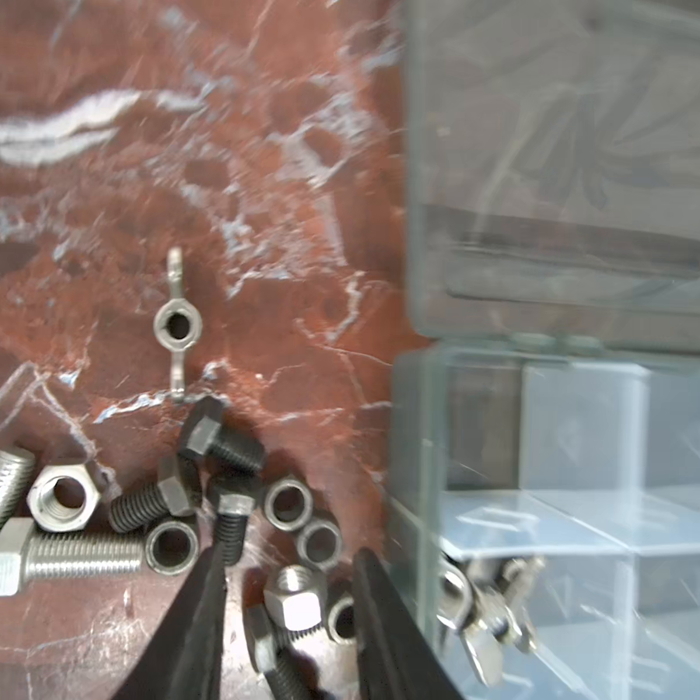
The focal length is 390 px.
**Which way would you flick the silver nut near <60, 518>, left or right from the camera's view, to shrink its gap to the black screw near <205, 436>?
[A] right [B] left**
[A]

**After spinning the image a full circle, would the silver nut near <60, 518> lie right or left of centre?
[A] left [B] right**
[A]

